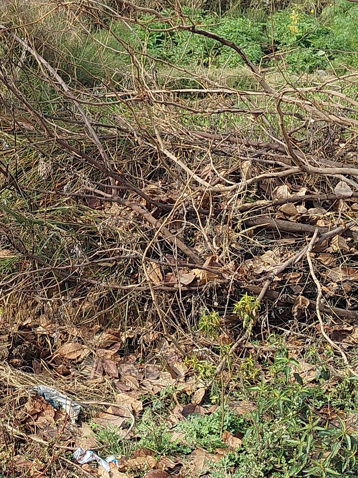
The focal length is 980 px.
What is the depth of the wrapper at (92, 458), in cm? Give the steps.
Edge pixels: (72, 452), (116, 466)
Physical size ≈ 13.2 cm
Apparent size = √((116 − 72)² + (466 − 452)²) = 46 px
Distance from the camera = focal length × physical size / apparent size = 980 × 13.2 / 46 = 281.2 cm
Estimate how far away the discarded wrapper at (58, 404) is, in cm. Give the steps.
Edge pixels: (37, 384), (79, 416)
Physical size ≈ 16.7 cm
Apparent size = √((79 − 37)² + (416 − 384)²) = 53 px
Distance from the camera = focal length × physical size / apparent size = 980 × 16.7 / 53 = 308.8 cm
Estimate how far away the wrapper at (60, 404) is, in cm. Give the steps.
Edge pixels: (35, 385), (78, 417)
Physical size ≈ 17.1 cm
Apparent size = √((78 − 35)² + (417 − 385)²) = 54 px
Distance from the camera = focal length × physical size / apparent size = 980 × 17.1 / 54 = 310.3 cm
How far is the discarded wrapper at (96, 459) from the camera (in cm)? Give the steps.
Edge pixels: (72, 452), (117, 465)
Physical size ≈ 13.3 cm
Apparent size = √((117 − 72)² + (465 − 452)²) = 47 px
Distance from the camera = focal length × physical size / apparent size = 980 × 13.3 / 47 = 277.3 cm
